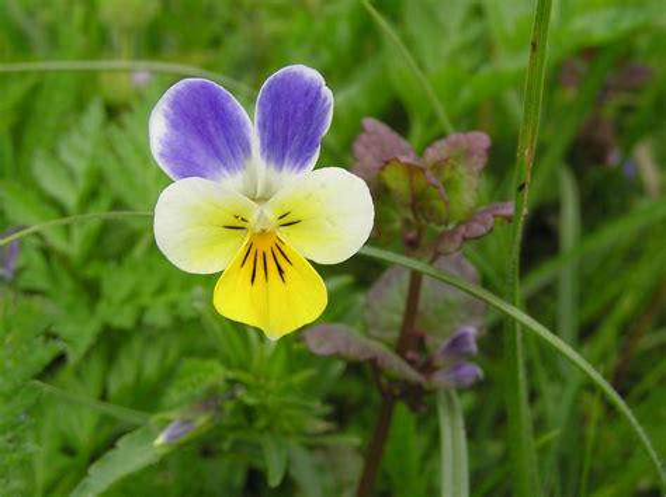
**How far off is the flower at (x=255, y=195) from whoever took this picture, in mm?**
147

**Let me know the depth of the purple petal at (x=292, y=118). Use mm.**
141

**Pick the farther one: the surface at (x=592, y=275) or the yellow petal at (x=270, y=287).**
surface at (x=592, y=275)

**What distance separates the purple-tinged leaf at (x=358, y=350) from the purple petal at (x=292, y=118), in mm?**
31

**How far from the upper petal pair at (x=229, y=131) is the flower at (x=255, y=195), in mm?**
8

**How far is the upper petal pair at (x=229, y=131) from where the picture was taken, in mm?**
142

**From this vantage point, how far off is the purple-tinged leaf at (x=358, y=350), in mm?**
161

